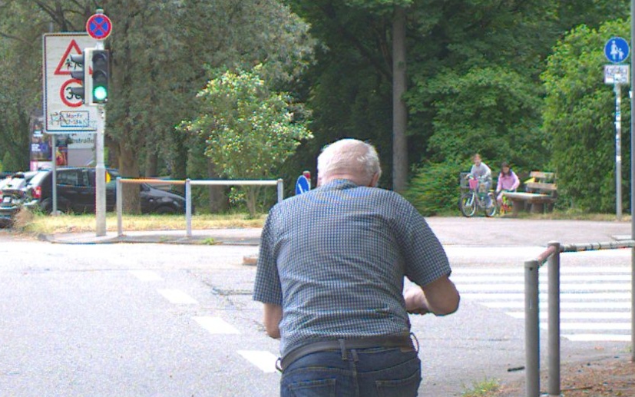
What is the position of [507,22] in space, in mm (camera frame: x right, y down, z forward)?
(4459, -4111, 62211)

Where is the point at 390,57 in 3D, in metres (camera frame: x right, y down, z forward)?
(1.75, -3.39, 63.61)

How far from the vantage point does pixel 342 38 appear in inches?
2410

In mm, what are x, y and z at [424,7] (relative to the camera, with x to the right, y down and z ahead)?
(2495, -4411, 61312)

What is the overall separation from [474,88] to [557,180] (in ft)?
11.2

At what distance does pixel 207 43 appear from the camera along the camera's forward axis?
164ft

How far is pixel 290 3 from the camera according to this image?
5246cm

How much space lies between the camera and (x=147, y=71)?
52683 millimetres

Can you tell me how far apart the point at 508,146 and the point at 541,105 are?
1.29m

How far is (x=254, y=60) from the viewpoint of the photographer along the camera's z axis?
5101 cm

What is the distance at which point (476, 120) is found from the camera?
6044 centimetres

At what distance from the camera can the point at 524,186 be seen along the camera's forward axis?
5558 centimetres

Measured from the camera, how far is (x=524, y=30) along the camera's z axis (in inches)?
2468

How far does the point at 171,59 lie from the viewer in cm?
5007
